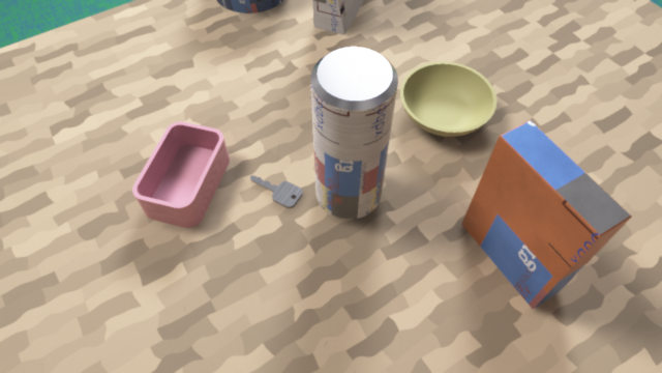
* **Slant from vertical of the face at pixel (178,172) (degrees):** 90
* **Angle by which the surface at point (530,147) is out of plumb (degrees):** 90
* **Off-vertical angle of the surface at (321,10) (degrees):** 0
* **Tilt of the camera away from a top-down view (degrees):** 34
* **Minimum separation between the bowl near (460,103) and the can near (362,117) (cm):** 5
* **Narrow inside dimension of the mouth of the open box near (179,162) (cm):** 4
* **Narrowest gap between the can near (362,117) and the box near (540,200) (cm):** 7
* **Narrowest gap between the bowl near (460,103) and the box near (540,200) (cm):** 6
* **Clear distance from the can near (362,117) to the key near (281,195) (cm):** 1
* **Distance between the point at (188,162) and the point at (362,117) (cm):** 19
